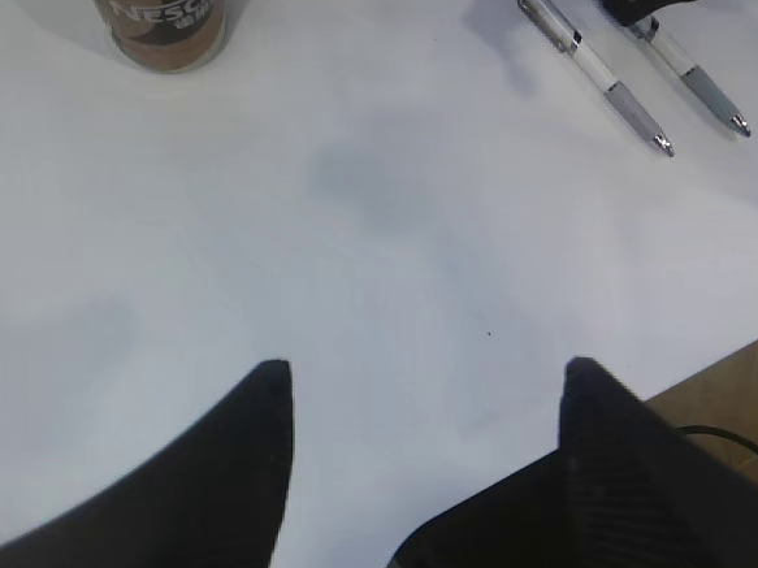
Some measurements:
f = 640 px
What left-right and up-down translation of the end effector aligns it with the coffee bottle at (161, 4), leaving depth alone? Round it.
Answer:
Roughly 11 cm left and 7 cm up.
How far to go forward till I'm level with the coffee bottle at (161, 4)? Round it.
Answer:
About 19 cm.
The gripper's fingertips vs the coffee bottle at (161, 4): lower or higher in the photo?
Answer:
The gripper's fingertips are lower in the photo.
